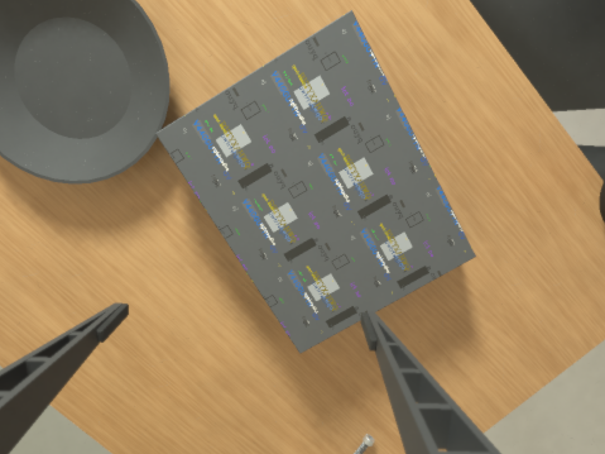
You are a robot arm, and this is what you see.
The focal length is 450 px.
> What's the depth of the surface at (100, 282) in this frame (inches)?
I'd estimate 17.9 in.
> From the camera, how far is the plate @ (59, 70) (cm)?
Looks like 41.0 cm.
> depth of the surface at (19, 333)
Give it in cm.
Looks like 46.4 cm.
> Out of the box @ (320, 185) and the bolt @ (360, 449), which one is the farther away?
The bolt lies farther out.
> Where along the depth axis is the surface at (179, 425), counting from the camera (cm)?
About 49.1 cm.
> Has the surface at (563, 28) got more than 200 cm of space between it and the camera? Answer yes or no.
No
